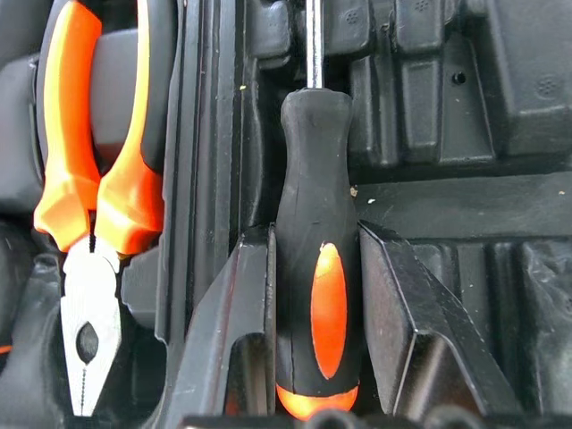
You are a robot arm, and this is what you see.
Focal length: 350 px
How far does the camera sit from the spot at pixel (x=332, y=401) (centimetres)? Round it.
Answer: 8 centimetres
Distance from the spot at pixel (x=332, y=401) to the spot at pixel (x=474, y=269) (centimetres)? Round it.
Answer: 5 centimetres
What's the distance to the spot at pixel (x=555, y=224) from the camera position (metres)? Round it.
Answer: 0.09 metres
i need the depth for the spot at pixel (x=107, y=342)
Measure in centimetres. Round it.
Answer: 10 centimetres
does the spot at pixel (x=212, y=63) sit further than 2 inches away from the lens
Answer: yep
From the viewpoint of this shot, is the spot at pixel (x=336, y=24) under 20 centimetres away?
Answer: yep
